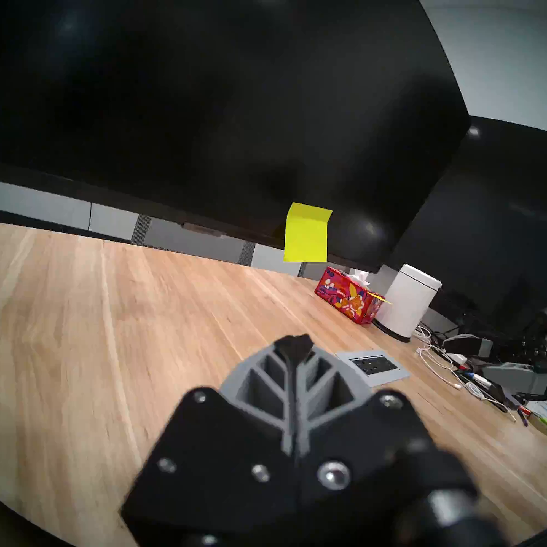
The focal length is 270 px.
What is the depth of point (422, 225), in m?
1.403
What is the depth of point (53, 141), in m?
0.151
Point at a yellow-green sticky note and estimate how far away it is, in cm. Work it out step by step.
Pixel: (305, 228)
Edge pixels: (303, 261), (310, 205)
Span in pixels = √((310 − 303)² + (261 − 205)²) = 56 px
Real span ≈ 7.6 cm
Distance = focal length × real span ÷ span in pixels = 270 × 7.6 ÷ 56 = 36.6 cm
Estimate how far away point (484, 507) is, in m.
0.325
